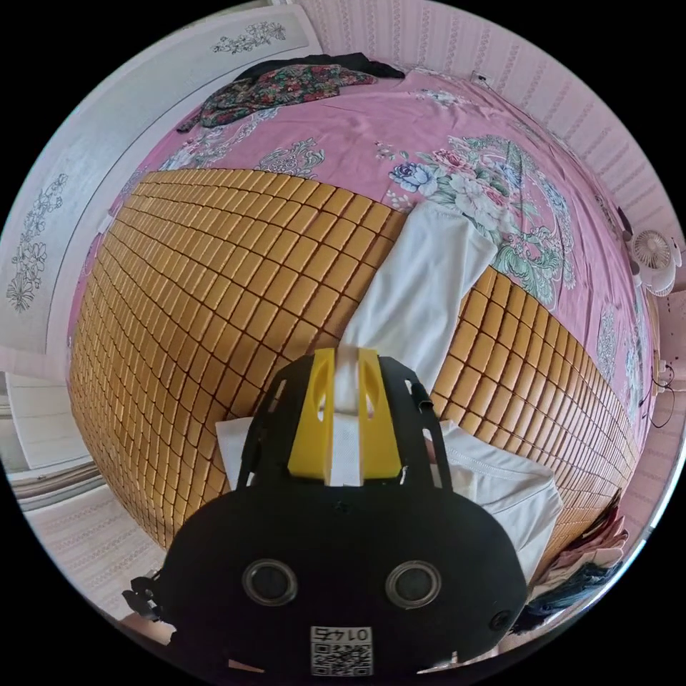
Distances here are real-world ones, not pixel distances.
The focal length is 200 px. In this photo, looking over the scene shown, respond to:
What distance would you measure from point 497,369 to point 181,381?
345 millimetres

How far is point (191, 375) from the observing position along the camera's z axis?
0.624ft

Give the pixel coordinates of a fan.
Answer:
(654, 253)

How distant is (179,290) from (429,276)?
0.954 ft

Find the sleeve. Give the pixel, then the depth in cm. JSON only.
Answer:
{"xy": [421, 285], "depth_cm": 17.1}

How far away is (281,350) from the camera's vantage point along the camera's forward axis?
0.182m

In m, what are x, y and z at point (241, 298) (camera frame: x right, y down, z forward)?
(-0.106, -0.052, 0.189)

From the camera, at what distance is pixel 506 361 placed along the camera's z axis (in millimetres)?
162

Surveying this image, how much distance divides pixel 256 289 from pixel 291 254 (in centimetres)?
5.0

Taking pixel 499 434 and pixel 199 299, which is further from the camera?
pixel 199 299

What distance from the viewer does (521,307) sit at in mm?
163

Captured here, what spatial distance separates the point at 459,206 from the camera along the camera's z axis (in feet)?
0.574

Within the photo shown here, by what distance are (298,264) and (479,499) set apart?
30.3 centimetres

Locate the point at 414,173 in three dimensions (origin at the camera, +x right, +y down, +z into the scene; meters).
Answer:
(0.087, -0.215, 0.180)

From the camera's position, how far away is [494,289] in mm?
168

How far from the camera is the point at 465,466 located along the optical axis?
0.151 meters

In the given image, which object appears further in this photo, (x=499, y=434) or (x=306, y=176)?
(x=306, y=176)

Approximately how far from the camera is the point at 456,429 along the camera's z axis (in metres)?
0.159
